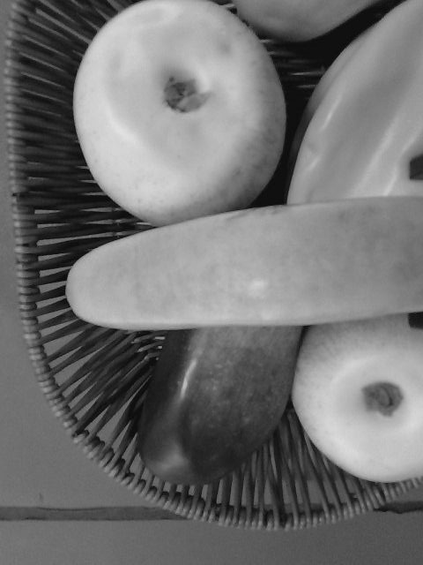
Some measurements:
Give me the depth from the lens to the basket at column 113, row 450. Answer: 20.0 cm.
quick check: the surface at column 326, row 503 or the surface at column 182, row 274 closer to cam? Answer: The surface at column 182, row 274.
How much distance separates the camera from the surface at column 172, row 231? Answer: 11.8 cm.
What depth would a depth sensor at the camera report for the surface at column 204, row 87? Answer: 12.9 cm.
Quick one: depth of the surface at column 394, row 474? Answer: 15.9 cm.
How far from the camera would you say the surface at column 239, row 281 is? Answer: 10.6 cm.
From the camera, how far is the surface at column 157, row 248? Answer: 12.1 cm.
